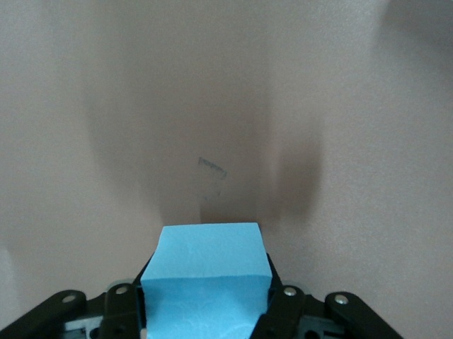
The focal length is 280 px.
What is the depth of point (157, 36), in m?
0.16
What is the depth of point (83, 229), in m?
0.20
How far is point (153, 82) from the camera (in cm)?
16.9
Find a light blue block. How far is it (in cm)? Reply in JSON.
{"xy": [207, 278], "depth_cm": 11.7}
